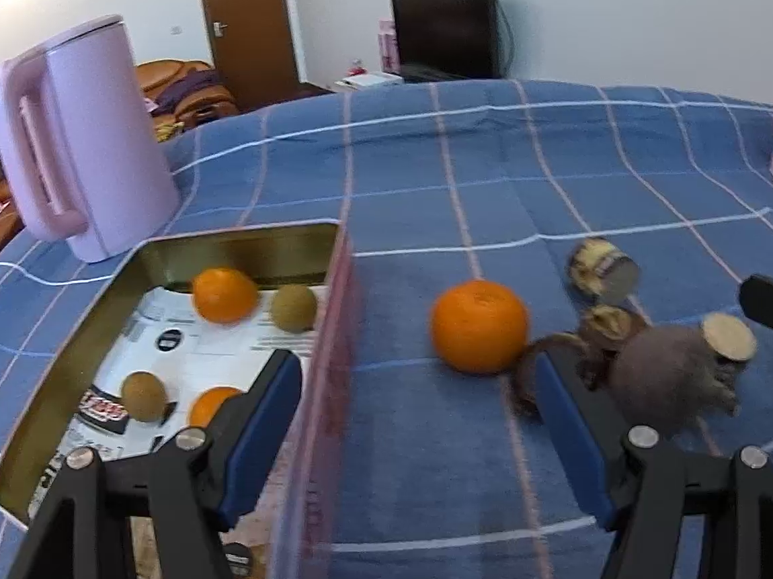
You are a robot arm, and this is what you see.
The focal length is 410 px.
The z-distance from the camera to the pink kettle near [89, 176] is 11 inches.
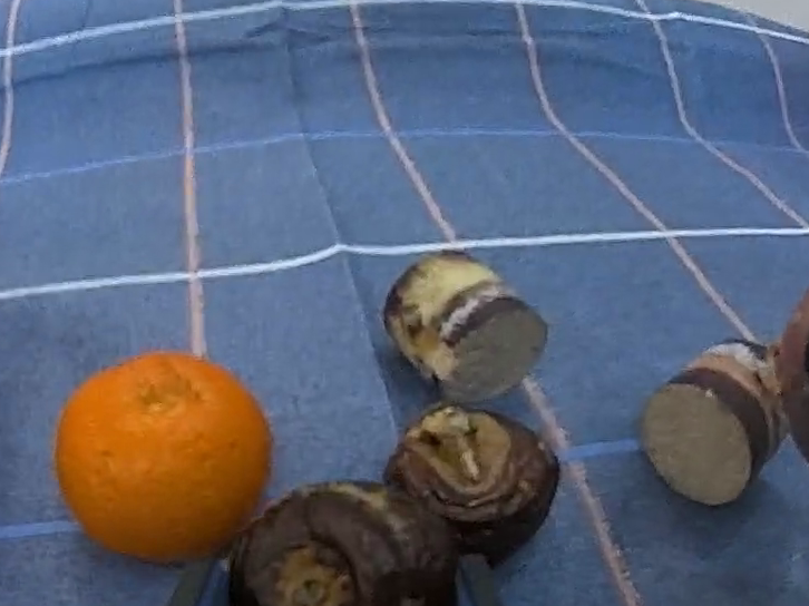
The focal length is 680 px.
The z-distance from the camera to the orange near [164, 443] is 5 inches.
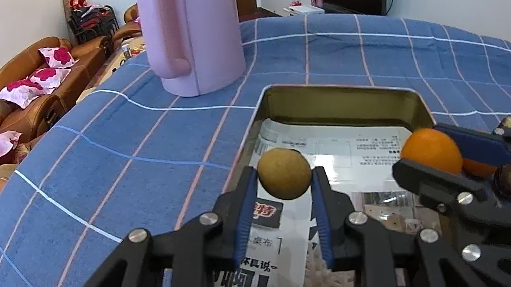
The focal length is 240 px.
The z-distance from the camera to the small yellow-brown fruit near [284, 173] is 4 inches.
